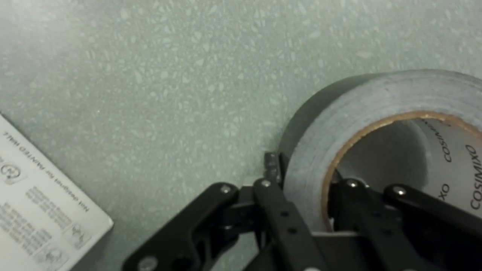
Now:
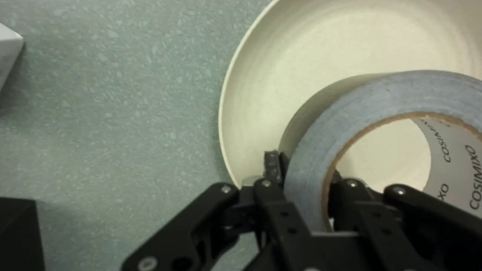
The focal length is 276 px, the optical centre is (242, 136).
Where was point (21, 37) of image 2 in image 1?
[113, 224]
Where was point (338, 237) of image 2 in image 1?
on the gripper
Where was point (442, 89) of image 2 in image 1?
moved
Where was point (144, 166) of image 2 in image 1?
out of view
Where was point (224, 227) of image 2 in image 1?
on the gripper
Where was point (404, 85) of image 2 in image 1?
moved
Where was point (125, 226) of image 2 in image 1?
out of view
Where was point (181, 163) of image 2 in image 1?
out of view
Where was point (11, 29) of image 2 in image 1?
[106, 214]
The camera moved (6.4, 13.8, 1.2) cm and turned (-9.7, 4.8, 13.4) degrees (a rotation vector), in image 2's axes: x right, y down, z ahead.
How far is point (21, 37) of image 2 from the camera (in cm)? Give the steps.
In image 1: (113, 224)
Lens distortion: small
Corrected for the turn = (113, 224) rotated by (9.7, -4.8, -13.4) degrees = (110, 207)
Shift in y = 207 - 37 = 170 px
Pixels from centre = 207 - 136 = 71 px
Depth = (focal length * move down - pixels from centre * move ahead) / shift = (276 * 13.8 - 71 * 1.2) / 170 = (3808.8 - 85.2) / 170 = 3723.6 / 170 = 21.9 cm
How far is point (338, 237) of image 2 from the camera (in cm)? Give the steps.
In image 1: it moves with the camera, so can't triangulate
Estimated depth: about 9.5 cm
